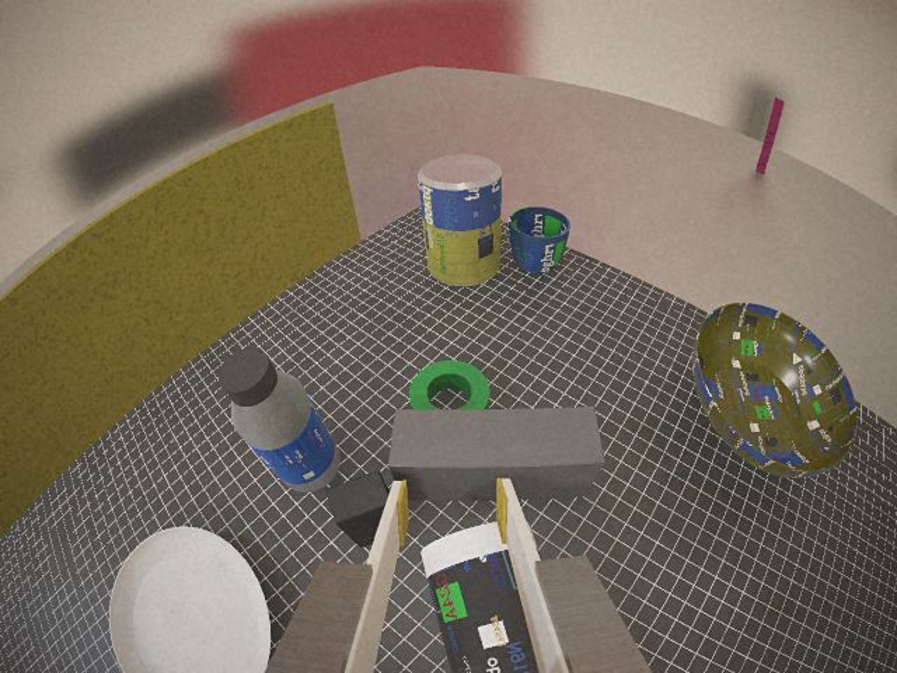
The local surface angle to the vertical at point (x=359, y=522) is 1°.
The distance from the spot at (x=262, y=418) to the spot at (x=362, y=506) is 2.7 inches.
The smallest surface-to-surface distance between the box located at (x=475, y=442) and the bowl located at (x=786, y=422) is 3.4 inches.
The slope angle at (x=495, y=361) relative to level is 0°.
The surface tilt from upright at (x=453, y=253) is 0°.
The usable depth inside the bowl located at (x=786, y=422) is 1.7 inches.
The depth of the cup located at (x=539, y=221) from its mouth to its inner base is 1.6 inches.
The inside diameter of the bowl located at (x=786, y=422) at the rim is 6.3 inches.
